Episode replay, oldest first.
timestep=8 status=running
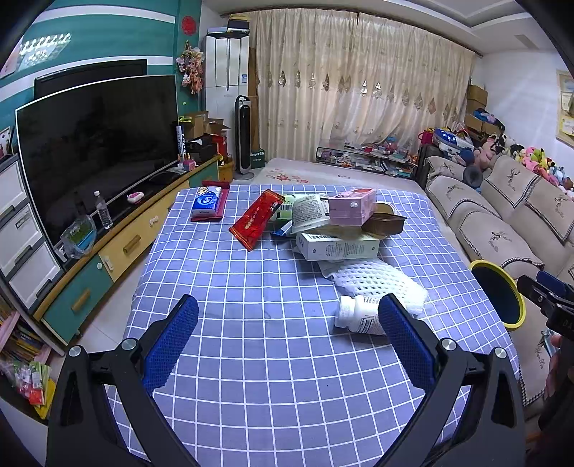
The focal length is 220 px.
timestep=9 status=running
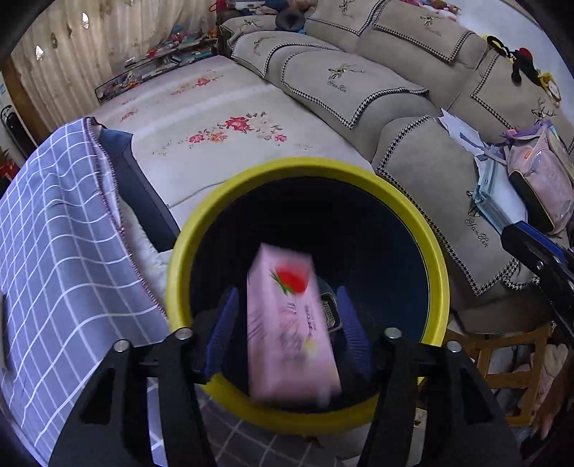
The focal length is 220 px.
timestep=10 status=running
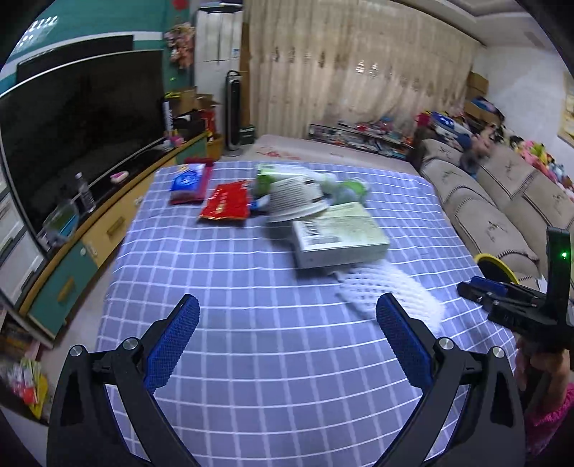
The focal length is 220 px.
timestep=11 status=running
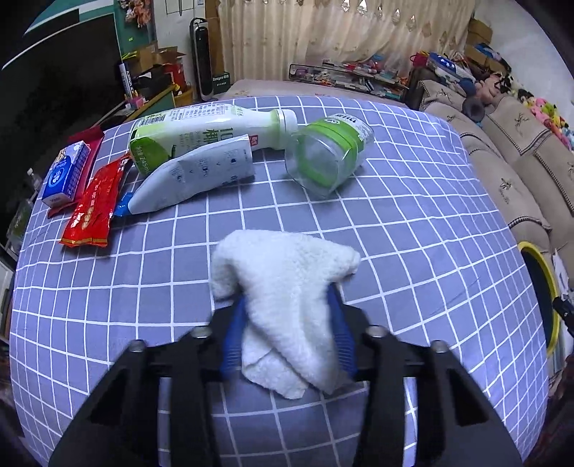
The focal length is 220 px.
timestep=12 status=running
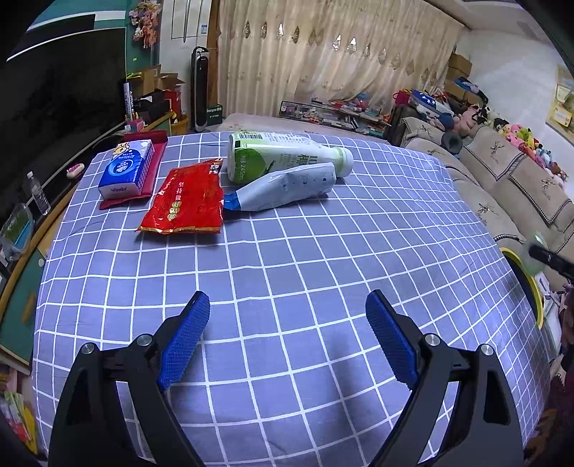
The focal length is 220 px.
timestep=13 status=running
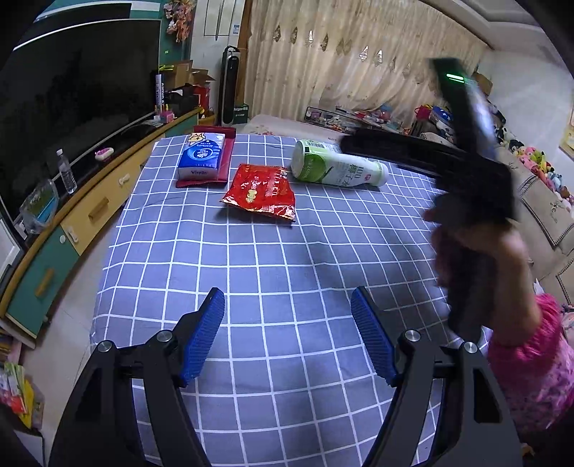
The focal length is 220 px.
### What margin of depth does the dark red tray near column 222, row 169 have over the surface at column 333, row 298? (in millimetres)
approx. 98 mm

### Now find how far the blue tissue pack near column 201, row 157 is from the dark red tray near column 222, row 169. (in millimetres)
approx. 39 mm

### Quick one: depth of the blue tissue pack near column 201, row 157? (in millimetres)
approx. 253 mm

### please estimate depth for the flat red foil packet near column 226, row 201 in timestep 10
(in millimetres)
approx. 362 mm

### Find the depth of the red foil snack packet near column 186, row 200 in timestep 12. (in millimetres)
approx. 195 mm

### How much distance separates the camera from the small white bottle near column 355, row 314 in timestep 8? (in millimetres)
approx. 234 mm

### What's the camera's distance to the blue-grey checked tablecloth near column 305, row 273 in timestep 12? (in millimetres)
approx. 172 mm

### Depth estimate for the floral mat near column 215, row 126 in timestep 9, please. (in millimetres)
approx. 949 mm

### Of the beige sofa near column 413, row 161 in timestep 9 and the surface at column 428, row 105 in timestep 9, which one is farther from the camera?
the surface at column 428, row 105 in timestep 9

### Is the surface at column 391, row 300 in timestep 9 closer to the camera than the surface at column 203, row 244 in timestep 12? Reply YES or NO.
NO

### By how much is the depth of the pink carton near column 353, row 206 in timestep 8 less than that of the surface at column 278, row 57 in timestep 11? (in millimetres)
1570 mm

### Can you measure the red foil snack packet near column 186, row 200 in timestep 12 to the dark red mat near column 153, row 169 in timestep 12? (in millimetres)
approx. 87 mm

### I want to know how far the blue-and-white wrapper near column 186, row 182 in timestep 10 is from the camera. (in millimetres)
approx. 364 mm

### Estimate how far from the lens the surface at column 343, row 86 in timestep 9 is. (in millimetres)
approx. 735 mm

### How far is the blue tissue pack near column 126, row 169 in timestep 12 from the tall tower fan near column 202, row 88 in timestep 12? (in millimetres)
approx. 2139 mm

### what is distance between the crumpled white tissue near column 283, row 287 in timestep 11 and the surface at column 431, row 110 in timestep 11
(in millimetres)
approx. 2029 mm

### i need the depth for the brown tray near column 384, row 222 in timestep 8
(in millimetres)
approx. 331 mm

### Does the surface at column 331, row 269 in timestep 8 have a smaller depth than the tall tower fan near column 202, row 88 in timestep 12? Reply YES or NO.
YES

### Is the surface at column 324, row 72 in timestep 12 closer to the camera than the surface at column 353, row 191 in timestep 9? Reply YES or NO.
NO

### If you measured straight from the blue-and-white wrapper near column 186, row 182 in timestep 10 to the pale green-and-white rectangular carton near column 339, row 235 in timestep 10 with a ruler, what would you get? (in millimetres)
approx. 281 mm

